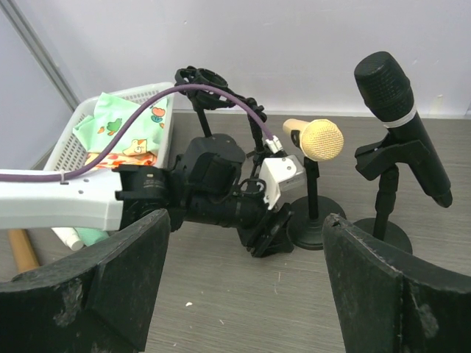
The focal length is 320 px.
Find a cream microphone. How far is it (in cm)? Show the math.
Pixel: (320, 137)
Opposite edges: (312, 159), (313, 120)
Apparent size = sqrt((313 - 312)**2 + (159 - 120)**2) = 39 px
Actual size ~ 4.5 cm
Depth = focal length * actual size / apparent size = 320 * 4.5 / 39 = 36.9 cm
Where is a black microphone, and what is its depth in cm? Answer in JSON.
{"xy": [383, 84], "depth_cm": 29.2}
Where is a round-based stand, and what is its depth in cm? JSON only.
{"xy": [303, 227], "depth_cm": 55.1}
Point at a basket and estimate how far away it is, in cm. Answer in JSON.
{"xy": [69, 154], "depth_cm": 72.3}
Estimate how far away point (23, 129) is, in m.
0.900
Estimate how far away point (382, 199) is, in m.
0.423
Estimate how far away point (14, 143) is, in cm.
88.0
